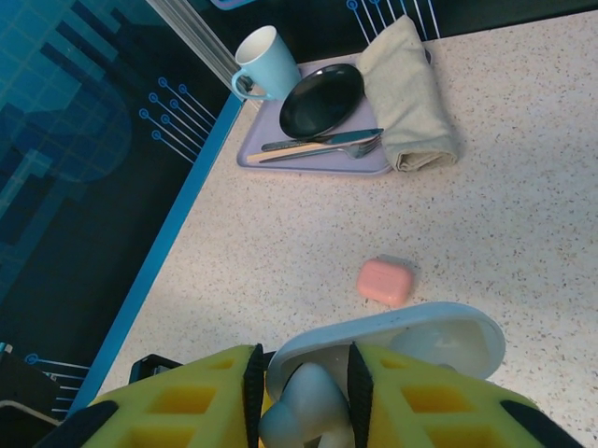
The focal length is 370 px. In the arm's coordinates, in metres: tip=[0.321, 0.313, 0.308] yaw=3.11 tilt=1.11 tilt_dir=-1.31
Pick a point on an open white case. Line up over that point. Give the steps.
Open white case: pixel (411, 336)
Spot straight below the gripper: (315, 367)
Gap right in the image ≈ 0.021 m
Gap up in the image ≈ 0.011 m
Image right, in the arm's axes = (cos(yaw), sin(yaw)) = (cos(3.11), sin(3.11)) = (-1.000, 0.032)
Image up, in the arm's axes = (-sin(yaw), cos(yaw)) = (-0.032, -1.000)
Move = gap right × image right + gap up × image up = 0.021 × (-1.000, 0.032) + 0.011 × (-0.032, -1.000) = (-0.021, -0.010) m
New position = tip + move = (0.321, 0.313) + (-0.021, -0.010) = (0.300, 0.303) m
Distance to move = √((-0.021)² + (-0.010)²) = 0.023 m
Lined up before the move (within 0.02 m)? 0.023 ≥ 0.02, so no
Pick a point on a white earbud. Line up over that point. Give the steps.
White earbud: pixel (297, 415)
Spot straight below the gripper: (315, 367)
Gap right in the image ≈ -0.004 m
Gap up in the image ≈ -0.011 m
Image right, in the arm's axes = (cos(yaw), sin(yaw)) = (cos(3.11), sin(3.11)) = (-1.000, 0.032)
Image up, in the arm's axes = (-sin(yaw), cos(yaw)) = (-0.032, -1.000)
Move = gap right × image right + gap up × image up = -0.004 × (-1.000, 0.032) + (-0.011) × (-0.032, -1.000) = (0.004, 0.011) m
New position = tip + move = (0.321, 0.313) + (0.004, 0.011) = (0.325, 0.324) m
Distance to move = √(0.004² + 0.011²) = 0.012 m
Lined up before the move (within 0.02 m)? 0.012 < 0.02, so yes
